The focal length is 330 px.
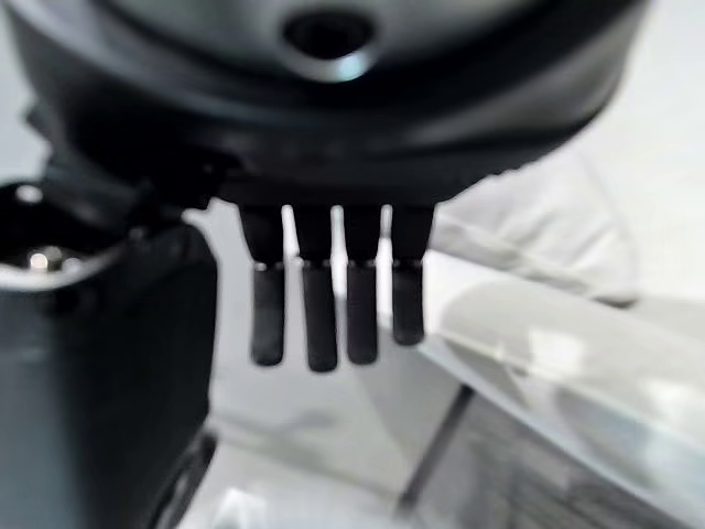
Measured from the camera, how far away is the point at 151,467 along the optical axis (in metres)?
0.06

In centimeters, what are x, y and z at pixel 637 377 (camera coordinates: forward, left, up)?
(15.0, -12.9, -4.6)

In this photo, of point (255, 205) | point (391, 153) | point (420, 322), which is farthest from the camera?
point (420, 322)

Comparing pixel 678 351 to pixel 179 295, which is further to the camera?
pixel 678 351

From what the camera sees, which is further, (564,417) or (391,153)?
(564,417)

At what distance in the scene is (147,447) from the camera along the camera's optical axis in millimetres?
61

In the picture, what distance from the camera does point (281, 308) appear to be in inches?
4.99

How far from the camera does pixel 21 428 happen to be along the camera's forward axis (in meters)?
0.05

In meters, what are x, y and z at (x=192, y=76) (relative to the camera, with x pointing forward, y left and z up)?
(0.046, 0.022, 0.027)

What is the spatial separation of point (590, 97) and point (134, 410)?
0.319 ft

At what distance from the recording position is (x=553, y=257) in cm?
30.4

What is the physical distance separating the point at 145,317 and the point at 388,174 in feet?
0.17

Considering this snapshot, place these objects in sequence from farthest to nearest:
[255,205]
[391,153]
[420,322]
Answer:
[420,322] → [255,205] → [391,153]

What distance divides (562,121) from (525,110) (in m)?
0.01

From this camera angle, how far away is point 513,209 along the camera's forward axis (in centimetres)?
30.6

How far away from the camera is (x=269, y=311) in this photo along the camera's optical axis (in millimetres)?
124

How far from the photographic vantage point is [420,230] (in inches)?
4.54

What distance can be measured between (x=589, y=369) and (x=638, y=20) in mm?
151

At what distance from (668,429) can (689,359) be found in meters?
0.03

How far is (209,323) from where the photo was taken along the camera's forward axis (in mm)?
71

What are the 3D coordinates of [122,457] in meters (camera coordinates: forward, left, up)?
(0.057, 0.039, -0.031)

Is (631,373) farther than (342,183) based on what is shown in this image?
Yes

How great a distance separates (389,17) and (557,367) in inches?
6.81
